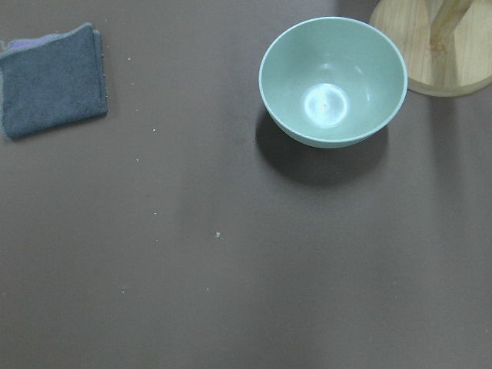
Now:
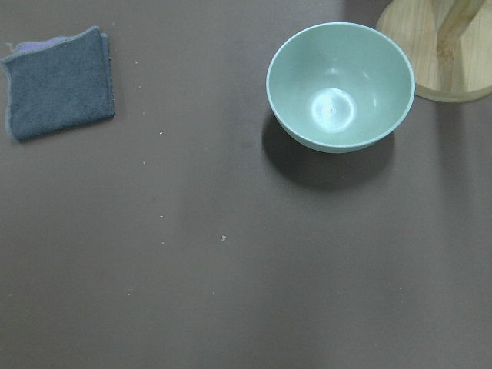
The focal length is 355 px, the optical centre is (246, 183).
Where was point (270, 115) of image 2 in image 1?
[264, 111]
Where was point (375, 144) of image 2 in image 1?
[369, 139]
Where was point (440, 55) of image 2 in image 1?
[433, 49]
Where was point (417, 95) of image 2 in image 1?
[410, 90]
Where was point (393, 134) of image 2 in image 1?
[387, 129]
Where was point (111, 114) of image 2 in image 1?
[104, 112]
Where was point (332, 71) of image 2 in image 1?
[325, 66]
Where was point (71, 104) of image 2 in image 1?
[64, 101]
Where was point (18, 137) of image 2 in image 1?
[10, 135]
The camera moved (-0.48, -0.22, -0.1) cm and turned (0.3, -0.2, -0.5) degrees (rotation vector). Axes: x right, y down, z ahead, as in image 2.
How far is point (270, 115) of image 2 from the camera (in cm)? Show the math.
In image 1: (264, 111)
Lens distortion: small
Without the rotation = (264, 111) rotated by (-0.3, 0.2, 0.5) degrees = (266, 113)
Shift in x = 266 − 270 = -4 px, too small to triangulate
Depth by eye ≈ 38.7 cm
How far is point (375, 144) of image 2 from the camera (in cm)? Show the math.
In image 1: (369, 139)
Lens distortion: small
Without the rotation = (369, 139) rotated by (-0.3, 0.2, 0.5) degrees = (371, 142)
Shift in x = 371 − 375 = -4 px, too small to triangulate
Depth by eye ≈ 36.5 cm
